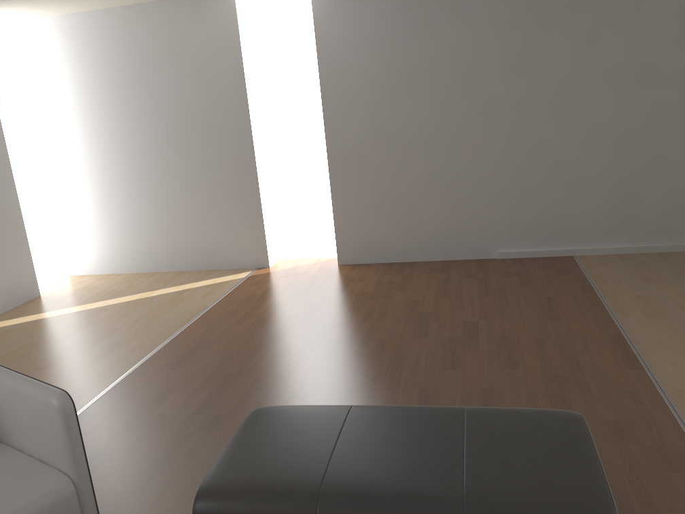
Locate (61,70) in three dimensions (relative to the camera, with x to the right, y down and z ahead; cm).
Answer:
(-277, -183, 592)

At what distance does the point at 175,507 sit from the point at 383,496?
102cm

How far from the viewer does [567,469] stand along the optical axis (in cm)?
183

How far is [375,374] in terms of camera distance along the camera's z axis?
11.1 ft

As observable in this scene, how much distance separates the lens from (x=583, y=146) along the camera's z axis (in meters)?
5.13

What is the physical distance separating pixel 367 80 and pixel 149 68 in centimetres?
211

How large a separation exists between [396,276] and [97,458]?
10.0 feet

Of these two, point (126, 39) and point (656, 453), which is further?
point (126, 39)

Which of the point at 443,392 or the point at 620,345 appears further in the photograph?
the point at 620,345

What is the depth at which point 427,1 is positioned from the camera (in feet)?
16.7

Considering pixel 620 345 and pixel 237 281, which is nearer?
pixel 620 345

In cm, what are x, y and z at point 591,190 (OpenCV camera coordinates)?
(216, -57, 521)

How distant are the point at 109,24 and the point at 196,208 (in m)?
1.90

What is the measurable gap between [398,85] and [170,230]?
2693mm

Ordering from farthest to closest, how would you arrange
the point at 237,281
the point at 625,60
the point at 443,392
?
the point at 237,281
the point at 625,60
the point at 443,392

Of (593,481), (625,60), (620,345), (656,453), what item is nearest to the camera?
(593,481)

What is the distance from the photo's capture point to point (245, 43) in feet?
18.4

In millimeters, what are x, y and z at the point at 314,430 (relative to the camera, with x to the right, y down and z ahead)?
(-101, 630, 2178)

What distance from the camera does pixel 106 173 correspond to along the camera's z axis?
6103mm

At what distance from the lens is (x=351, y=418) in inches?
88.4

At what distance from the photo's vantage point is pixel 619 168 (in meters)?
5.12

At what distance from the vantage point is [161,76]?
573cm

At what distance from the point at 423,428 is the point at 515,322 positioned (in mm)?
2027
